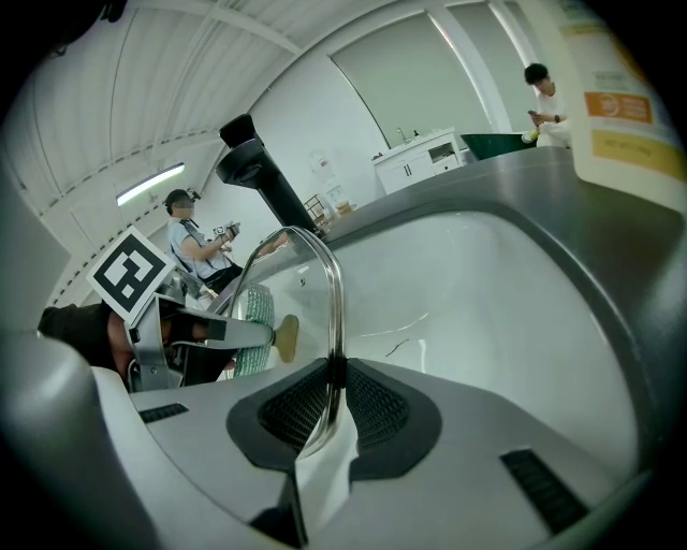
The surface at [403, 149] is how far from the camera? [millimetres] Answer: 1440 mm.
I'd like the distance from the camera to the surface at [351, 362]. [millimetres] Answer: 97 mm.
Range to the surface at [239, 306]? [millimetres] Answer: 305 mm.
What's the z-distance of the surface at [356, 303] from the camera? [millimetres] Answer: 206 mm.
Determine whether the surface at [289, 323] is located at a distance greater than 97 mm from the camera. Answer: Yes.
